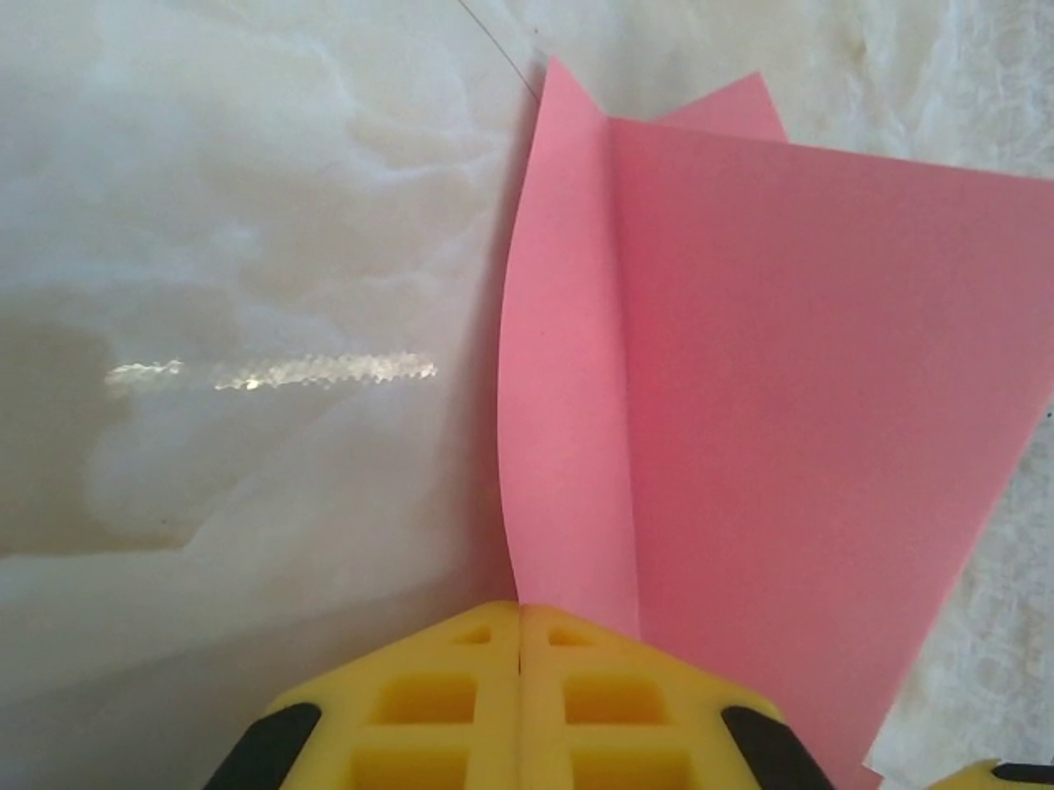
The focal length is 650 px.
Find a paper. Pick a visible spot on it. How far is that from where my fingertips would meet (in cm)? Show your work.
Where the fingertips would meet: at (522, 636), depth ≈ 9.4 cm
Paper: at (778, 382), depth ≈ 9.8 cm
Forward = object depth − fingertip depth = 9.8 − 9.4 = 0.4 cm
Right of the fingertips ≈ 3.9 cm
Down from the fingertips ≈ -3.7 cm
Distance = √(forward² + right² + down²) = √(0.4² + 3.9² + (-3.7)²) = 5.4 cm
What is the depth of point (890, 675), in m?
0.100
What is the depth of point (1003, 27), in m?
0.270
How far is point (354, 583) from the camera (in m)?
0.086
